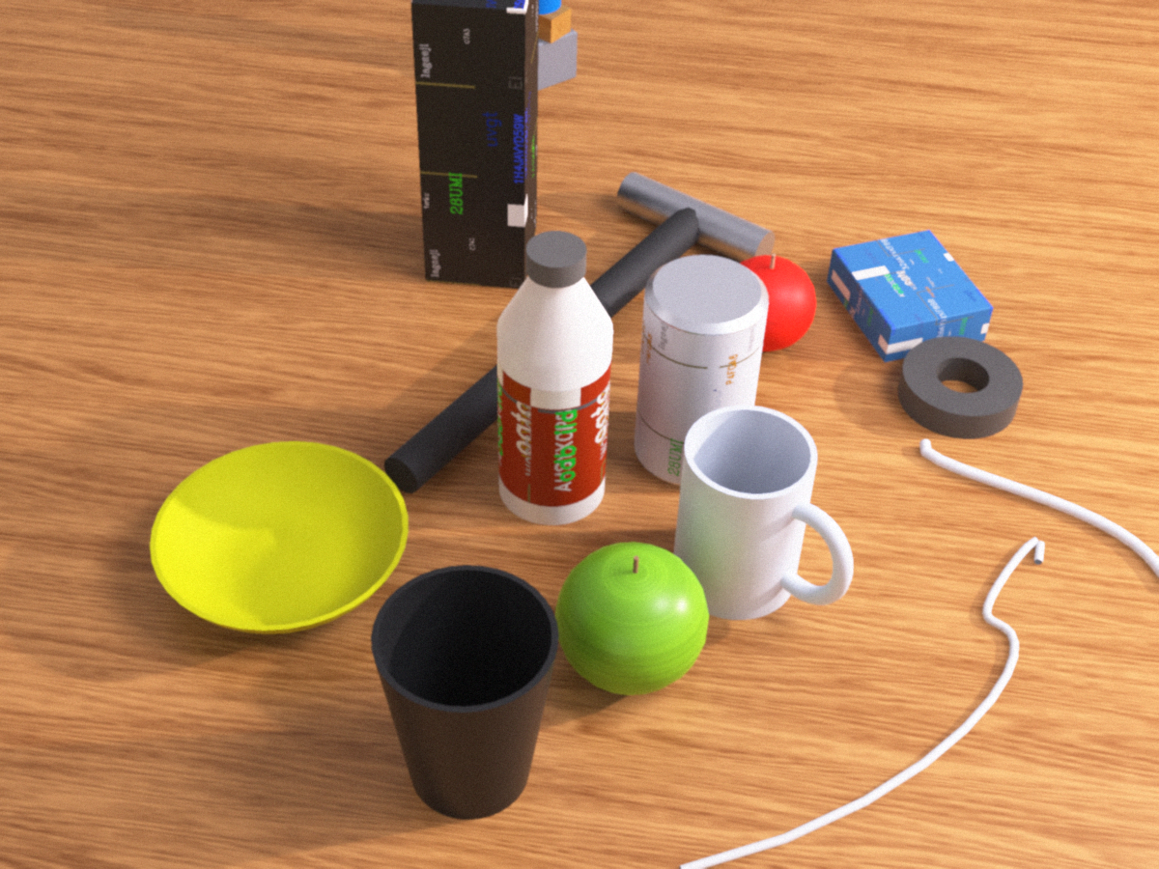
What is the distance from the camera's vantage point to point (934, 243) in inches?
40.76

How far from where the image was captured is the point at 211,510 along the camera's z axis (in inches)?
34.21

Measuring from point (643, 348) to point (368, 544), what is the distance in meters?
0.183

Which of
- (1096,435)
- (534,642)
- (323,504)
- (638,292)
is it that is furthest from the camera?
(638,292)

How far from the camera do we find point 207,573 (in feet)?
2.778

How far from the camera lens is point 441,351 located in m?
0.989

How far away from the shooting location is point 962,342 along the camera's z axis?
3.214 feet

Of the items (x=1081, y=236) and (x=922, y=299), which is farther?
(x=1081, y=236)

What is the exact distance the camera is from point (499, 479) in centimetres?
89.5

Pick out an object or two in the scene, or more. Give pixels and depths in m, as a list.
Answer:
- mug (752, 528): 0.792 m
- box (907, 293): 0.998 m

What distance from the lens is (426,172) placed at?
978mm

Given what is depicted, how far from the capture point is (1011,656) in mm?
824

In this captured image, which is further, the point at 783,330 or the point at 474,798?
the point at 783,330

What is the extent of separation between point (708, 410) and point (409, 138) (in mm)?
405

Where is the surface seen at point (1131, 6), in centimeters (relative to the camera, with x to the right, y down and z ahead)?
(46.0, -35.7, 132.5)

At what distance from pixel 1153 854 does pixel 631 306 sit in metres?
0.460

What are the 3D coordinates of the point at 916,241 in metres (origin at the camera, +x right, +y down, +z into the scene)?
(0.219, -0.126, 1.036)

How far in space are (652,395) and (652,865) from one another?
26.1 cm
